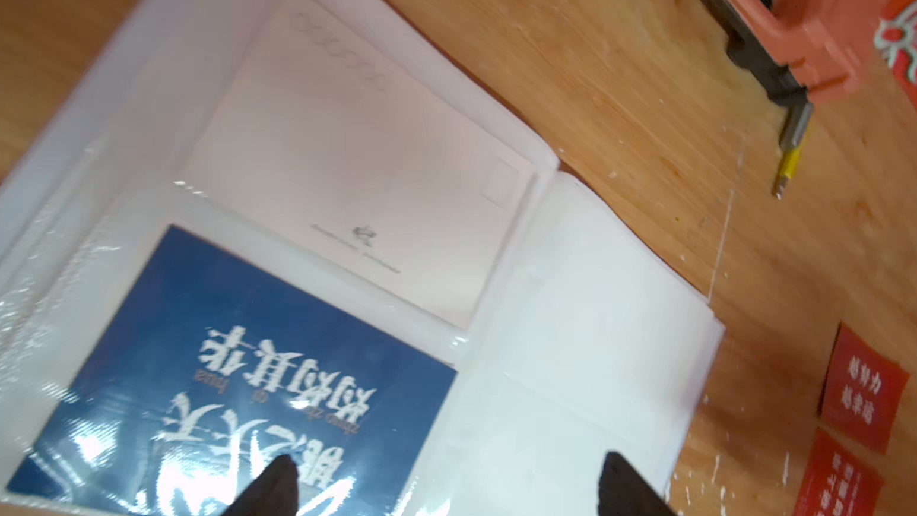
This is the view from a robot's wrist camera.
Say someone nudges the blue card at <229, 372> straight away from the middle of the picture. Would it slide left or right?
left
Which is safer from a crop that removes the bottom part of the photo, the white card at <332, 149> or the blue card at <229, 372>?
the white card
